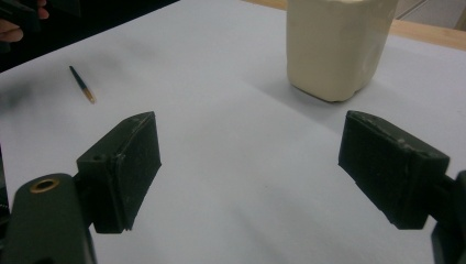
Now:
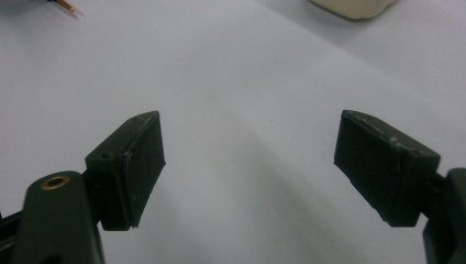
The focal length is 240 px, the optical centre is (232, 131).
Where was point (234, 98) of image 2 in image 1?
[234, 168]
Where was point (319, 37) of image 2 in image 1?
[303, 116]
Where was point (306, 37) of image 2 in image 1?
[293, 116]
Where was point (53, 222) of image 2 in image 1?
on the gripper
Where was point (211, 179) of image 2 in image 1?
[214, 243]
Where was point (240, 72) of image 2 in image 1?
[238, 145]
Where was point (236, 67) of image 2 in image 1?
[235, 141]
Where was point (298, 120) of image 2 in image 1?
[289, 188]
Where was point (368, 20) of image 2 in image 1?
[343, 102]
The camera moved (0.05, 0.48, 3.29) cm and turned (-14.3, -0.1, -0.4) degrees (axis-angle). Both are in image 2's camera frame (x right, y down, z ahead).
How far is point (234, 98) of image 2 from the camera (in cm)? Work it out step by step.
In image 1: (234, 168)
Lens distortion: small
Without the rotation = (234, 168) rotated by (14.3, 0.1, 0.4) degrees = (234, 108)
Disparity in y = 108 − 98 = 10 px
Pixels from centre = 108 − 131 = -23 px
Depth = (focal length × move down − pixels from centre × move ahead) ÷ disparity = (240 × 0.48 − (-23) × 3.29) ÷ 10 = (115.2 − (-75.67)) ÷ 10 = 190.87 ÷ 10 = 19.1 cm
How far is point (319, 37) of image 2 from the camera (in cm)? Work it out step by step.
In image 1: (303, 116)
Lens distortion: small
Without the rotation = (303, 116) rotated by (14.3, 0.1, 0.4) degrees = (307, 54)
Disparity in y = 54 − 37 = 17 px
Pixels from centre = 54 − 131 = -77 px
Depth = (focal length × move down − pixels from centre × move ahead) ÷ disparity = (240 × 0.48 − (-77) × 3.29) ÷ 17 = (115.2 − (-253.33)) ÷ 17 = 368.53 ÷ 17 = 21.7 cm
